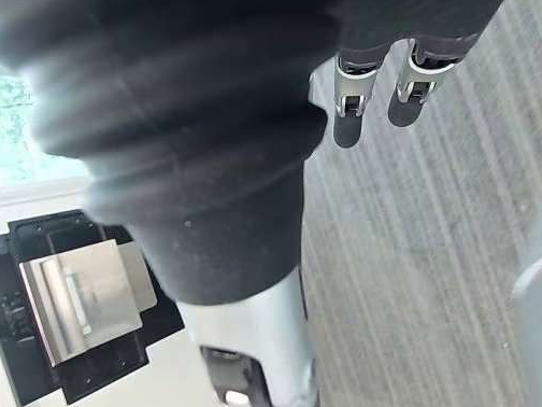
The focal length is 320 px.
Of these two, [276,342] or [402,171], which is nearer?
[276,342]

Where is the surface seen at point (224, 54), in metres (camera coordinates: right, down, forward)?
(-0.007, -0.023, 0.052)

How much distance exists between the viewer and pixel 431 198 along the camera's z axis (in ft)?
1.994

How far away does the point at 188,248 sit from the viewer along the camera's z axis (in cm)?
6.3

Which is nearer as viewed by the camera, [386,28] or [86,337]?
[386,28]

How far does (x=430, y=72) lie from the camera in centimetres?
16.2

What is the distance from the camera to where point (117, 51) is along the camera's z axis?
0.049m

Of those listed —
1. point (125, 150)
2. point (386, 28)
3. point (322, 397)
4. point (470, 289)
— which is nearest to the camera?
point (125, 150)

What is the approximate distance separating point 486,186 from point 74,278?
1.041 metres

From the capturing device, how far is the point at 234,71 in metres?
0.053

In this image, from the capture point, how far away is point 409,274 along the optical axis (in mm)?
655

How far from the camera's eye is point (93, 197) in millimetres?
63

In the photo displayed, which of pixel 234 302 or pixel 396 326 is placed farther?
pixel 396 326

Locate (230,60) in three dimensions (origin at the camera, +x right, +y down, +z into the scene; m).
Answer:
(-0.006, -0.023, 0.052)

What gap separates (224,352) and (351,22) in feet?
0.276

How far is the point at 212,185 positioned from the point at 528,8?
2.044 ft

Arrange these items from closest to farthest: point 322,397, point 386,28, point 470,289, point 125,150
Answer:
point 125,150
point 386,28
point 470,289
point 322,397

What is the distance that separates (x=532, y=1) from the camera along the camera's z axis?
0.479 metres

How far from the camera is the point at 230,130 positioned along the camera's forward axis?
0.186ft

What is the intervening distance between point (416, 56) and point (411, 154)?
515 millimetres

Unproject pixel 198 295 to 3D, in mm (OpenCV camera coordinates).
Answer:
(-16, 20, 69)

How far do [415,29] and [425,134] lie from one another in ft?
1.833

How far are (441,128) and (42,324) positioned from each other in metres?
1.088
